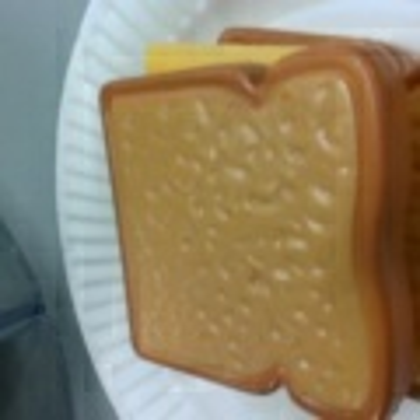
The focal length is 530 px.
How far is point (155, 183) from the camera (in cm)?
14.1
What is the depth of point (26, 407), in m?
0.268
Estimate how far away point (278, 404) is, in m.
0.179
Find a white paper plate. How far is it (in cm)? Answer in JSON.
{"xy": [113, 33], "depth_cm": 17.4}
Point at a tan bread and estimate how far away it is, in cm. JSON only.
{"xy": [260, 222], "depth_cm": 12.2}
